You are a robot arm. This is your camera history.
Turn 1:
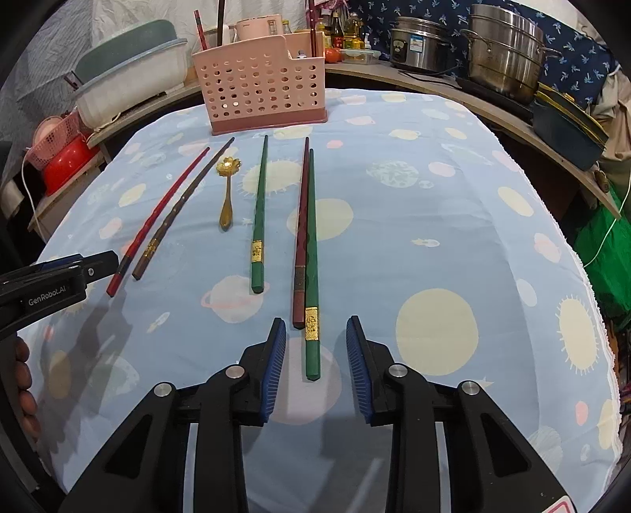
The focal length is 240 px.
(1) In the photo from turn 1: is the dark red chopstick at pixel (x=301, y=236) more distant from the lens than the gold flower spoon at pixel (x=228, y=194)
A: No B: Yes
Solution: A
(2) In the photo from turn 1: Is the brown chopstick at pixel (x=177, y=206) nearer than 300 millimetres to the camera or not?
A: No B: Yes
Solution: B
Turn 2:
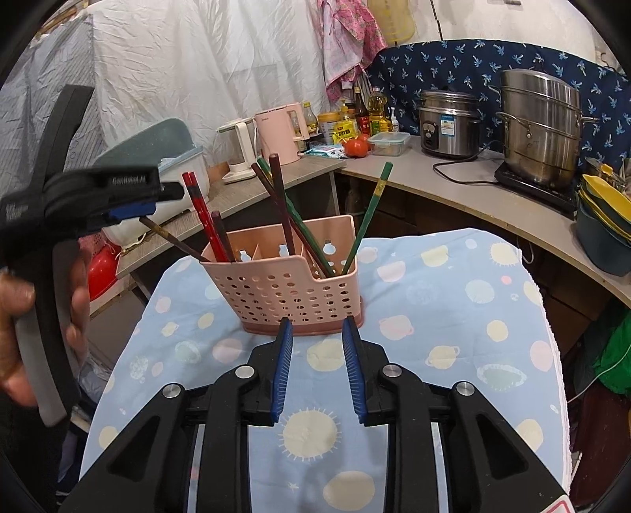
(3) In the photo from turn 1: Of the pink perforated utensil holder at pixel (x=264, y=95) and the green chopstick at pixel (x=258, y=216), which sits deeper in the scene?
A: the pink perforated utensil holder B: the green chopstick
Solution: A
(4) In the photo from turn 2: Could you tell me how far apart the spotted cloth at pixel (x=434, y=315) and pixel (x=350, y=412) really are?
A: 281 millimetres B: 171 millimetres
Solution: B
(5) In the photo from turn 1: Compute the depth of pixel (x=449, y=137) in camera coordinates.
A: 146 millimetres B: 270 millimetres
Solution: B
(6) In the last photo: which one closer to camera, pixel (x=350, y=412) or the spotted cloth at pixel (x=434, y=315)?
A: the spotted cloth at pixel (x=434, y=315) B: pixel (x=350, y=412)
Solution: B
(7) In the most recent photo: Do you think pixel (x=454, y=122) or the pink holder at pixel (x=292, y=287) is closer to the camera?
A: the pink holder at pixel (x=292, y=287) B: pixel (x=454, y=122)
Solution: A
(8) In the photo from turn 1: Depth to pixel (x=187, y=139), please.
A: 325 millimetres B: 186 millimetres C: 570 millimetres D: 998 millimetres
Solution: A
